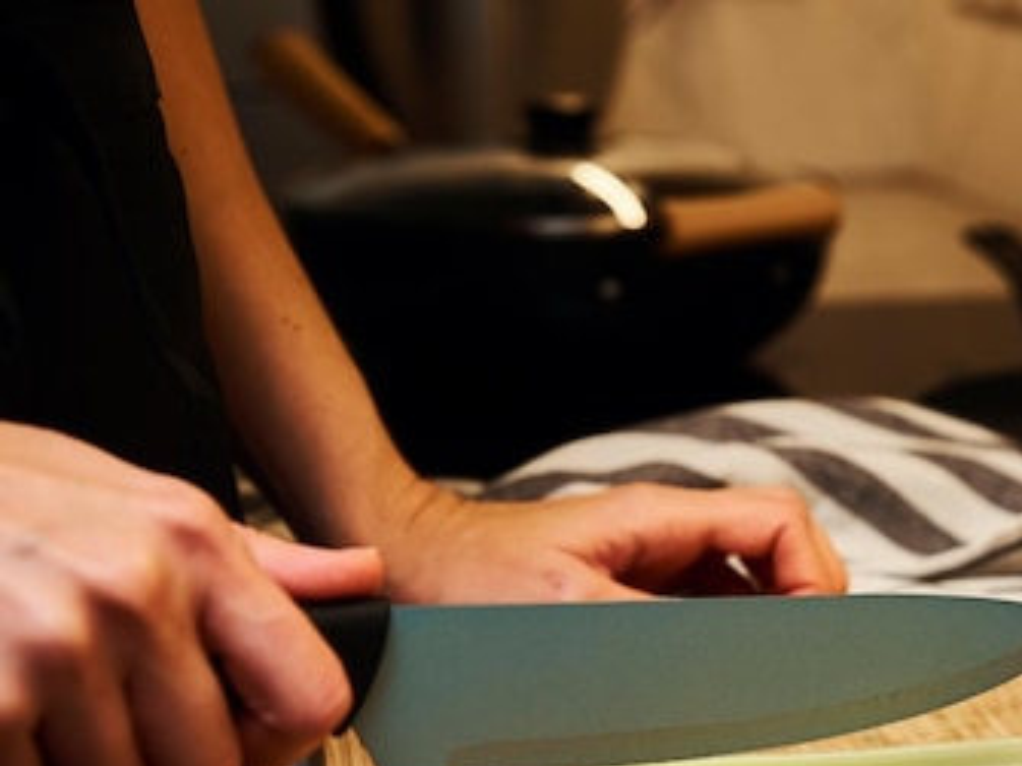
(1) Compare the black pot seen at [553, 282] with the chef knife seen at [660, 675]: which one is closer to the camera?
A. the black pot
B. the chef knife
Solution: B.
(2) Next, the distance between the striped kitchen towel seen at [855, 489] and the black pot seen at [553, 282].
A. 0.15 m
B. 0.28 m
C. 0.07 m
D. 0.04 m
Solution: B.
(3) How far is pixel [666, 724] located from pixel [541, 553]?
A. 0.35 m
B. 0.17 m
Solution: B.
